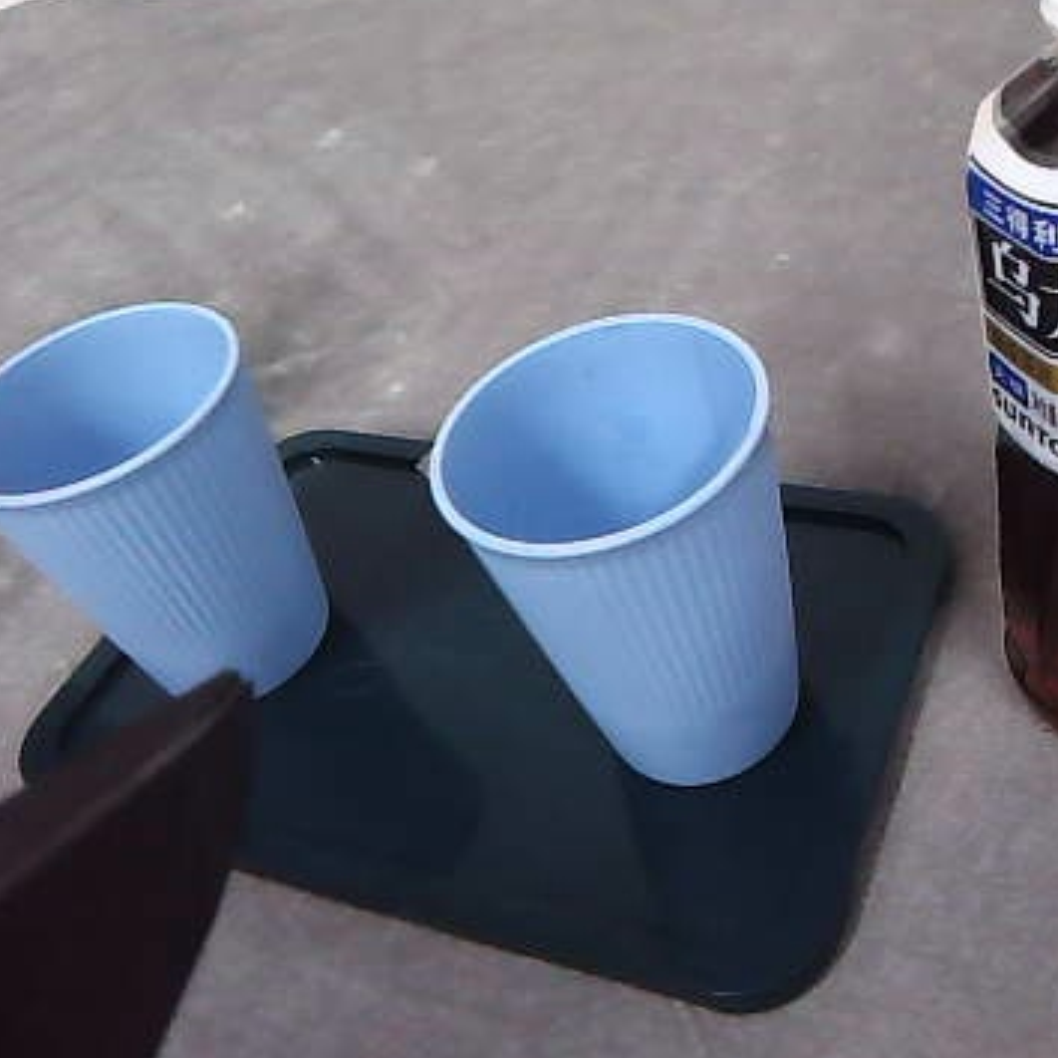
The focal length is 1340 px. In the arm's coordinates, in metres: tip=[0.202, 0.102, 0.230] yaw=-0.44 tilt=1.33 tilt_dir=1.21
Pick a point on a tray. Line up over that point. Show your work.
Tray: at (856, 572)
Going straight down, the gripper lands: below the picture
Offset right in the picture ≈ 0.001 m
Offset up in the picture ≈ 0.209 m
Picture right, in the arm's axes = (cos(yaw), sin(yaw)) = (cos(-0.44), sin(-0.44)) = (0.905, -0.426)
Picture up, in the arm's axes = (-sin(yaw), cos(yaw)) = (0.426, 0.905)
Move = offset right × picture right + offset up × picture up = 0.001 × (0.905, -0.426) + 0.209 × (0.426, 0.905) = (0.090, 0.189) m
Goal = tip + move = (0.202, 0.102) + (0.090, 0.189) = (0.292, 0.291) m
Length of the move = √(0.090² + 0.189²) = 0.209 m
Lined up already (within 0.02 m)? 0.209 ≥ 0.02, so no
